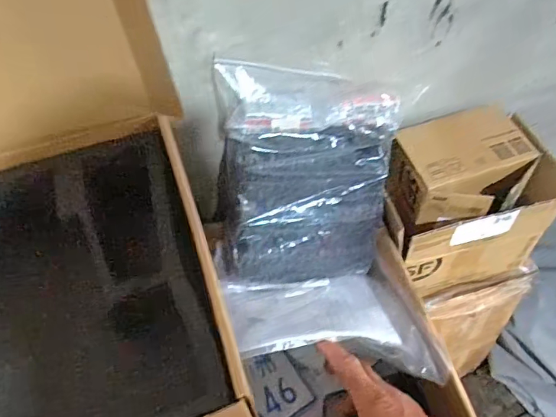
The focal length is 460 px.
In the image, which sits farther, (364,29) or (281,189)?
(281,189)

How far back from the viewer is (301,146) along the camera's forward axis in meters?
0.479

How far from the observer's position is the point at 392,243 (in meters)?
0.545

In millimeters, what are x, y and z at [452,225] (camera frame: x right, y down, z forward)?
(201, 20, 523)

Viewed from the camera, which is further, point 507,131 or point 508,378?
point 508,378

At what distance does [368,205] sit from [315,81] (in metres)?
0.165

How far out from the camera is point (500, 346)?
0.839 m

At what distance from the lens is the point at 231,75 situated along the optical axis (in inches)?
16.92

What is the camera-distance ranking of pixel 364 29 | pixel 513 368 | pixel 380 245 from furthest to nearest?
pixel 513 368
pixel 380 245
pixel 364 29

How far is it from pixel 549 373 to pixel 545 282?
163 mm

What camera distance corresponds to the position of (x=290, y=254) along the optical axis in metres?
0.538

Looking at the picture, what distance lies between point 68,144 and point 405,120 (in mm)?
356

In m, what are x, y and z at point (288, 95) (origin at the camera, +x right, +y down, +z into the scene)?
(0.011, -0.112, 0.454)

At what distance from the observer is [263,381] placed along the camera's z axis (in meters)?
0.589

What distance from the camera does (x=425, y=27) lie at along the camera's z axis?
0.466 meters

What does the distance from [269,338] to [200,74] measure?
263mm

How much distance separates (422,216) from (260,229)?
19.4 centimetres

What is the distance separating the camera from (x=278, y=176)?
0.495 metres

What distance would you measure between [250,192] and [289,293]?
5.09 inches

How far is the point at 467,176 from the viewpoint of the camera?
1.696 feet

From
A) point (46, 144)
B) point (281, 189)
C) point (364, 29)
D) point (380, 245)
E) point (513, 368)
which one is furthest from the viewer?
point (513, 368)

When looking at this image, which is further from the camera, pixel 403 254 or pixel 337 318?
pixel 403 254
